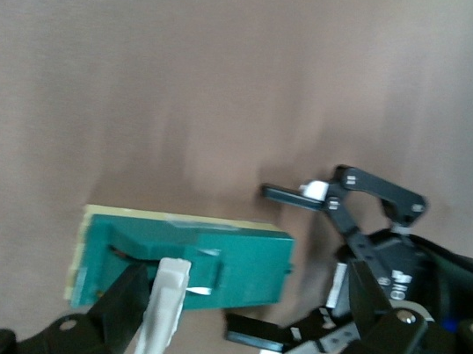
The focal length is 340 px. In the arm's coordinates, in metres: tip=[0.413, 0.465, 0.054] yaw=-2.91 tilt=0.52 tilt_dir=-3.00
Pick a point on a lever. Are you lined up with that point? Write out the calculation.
Lever: pixel (165, 311)
Going straight down, the gripper lands at: (227, 246)
Gap right in the picture ≈ -0.044 m
Gap up in the picture ≈ 0.002 m
Picture right, in the arm's axes = (cos(yaw), sin(yaw)) = (cos(-2.91), sin(-2.91)) = (-0.973, -0.230)
Picture up, in the arm's axes = (-sin(yaw), cos(yaw)) = (0.230, -0.973)
Move = gap right × picture right + gap up × picture up = -0.044 × (-0.973, -0.230) + 0.002 × (0.230, -0.973) = (0.043, 0.008) m
New position = tip + move = (0.413, 0.465) + (0.043, 0.008) = (0.456, 0.473) m
Length of the move = √(0.043² + 0.008²) = 0.044 m
Lined up (within 0.02 m)? 0.044 ≥ 0.02, so no
